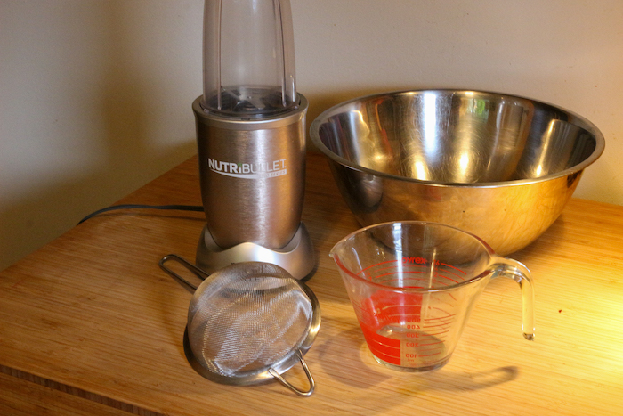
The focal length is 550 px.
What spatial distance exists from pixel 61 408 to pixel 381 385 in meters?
0.30

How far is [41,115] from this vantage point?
123cm

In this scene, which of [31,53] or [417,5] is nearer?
[417,5]

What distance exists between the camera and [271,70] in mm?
600

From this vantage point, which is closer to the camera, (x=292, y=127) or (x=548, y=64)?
(x=292, y=127)

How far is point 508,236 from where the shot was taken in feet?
2.01

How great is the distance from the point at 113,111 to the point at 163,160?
0.15 meters

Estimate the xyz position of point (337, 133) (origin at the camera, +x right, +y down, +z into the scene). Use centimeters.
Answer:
(4, -10, 76)

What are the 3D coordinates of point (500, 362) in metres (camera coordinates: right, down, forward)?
(0.18, 0.15, 0.52)

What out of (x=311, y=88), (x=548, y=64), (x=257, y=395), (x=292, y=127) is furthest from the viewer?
(x=311, y=88)

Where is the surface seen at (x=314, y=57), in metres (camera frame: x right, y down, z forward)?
(0.01, -0.26, 0.95)

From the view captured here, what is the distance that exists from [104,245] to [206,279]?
0.23m

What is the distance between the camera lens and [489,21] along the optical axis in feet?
2.72

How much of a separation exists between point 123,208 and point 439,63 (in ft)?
1.77

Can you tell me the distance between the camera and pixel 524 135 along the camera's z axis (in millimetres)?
781

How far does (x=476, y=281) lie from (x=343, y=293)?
194mm

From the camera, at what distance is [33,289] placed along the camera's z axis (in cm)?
62

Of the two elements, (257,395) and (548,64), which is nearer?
(257,395)

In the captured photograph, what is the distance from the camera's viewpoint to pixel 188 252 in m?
0.70

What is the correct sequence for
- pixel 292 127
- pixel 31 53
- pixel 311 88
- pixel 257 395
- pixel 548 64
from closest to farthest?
pixel 257 395
pixel 292 127
pixel 548 64
pixel 311 88
pixel 31 53

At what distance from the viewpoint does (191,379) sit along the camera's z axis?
1.64ft

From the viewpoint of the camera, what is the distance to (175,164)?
1.18 m

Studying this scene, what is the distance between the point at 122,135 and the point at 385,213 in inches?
30.5
